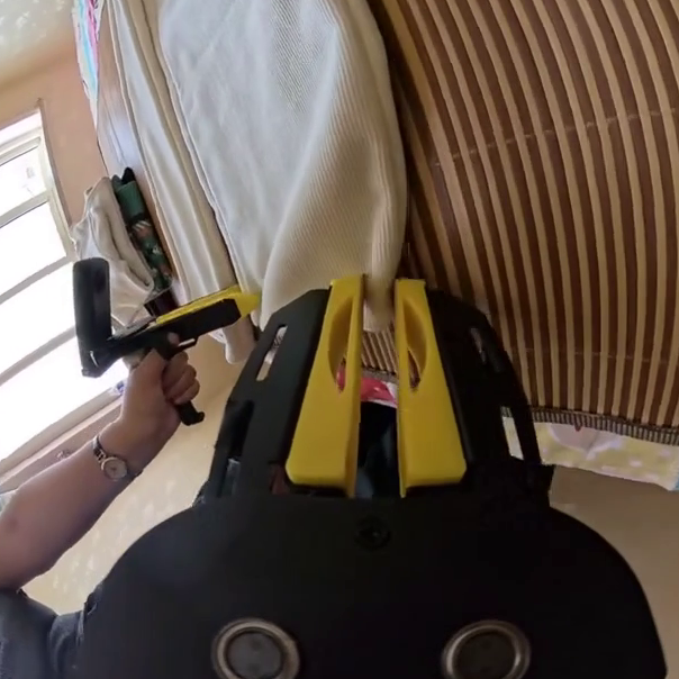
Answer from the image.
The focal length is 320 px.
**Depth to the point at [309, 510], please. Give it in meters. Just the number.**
0.053

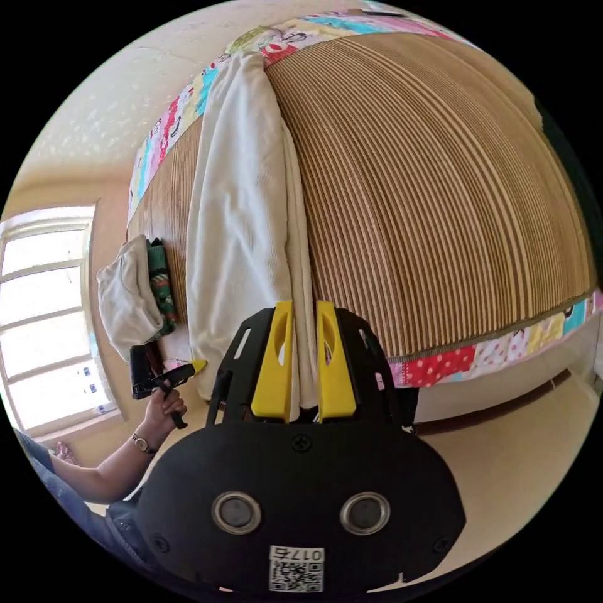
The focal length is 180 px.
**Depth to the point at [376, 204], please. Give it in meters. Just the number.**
0.179

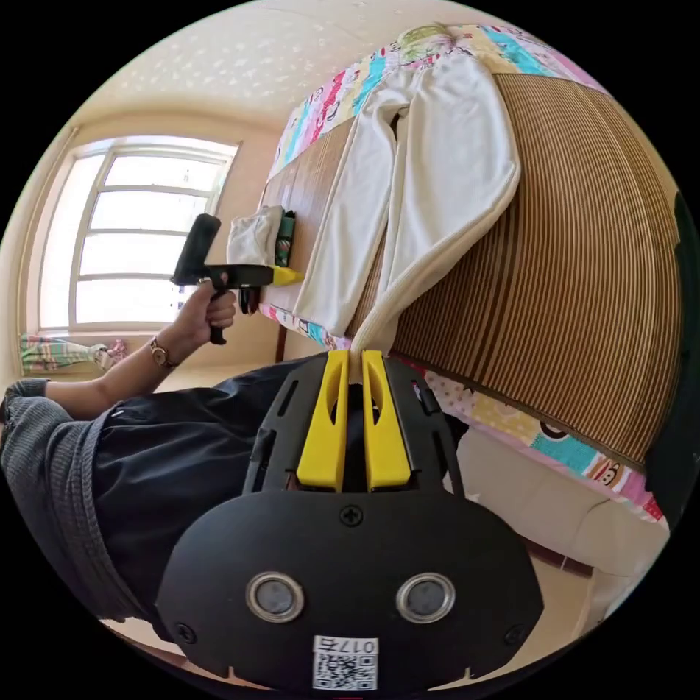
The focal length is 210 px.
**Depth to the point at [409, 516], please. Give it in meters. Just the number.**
0.042

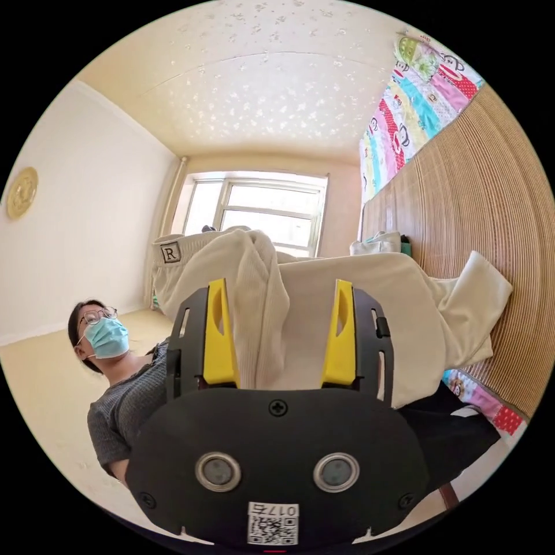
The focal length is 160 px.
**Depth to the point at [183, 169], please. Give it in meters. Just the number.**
1.854

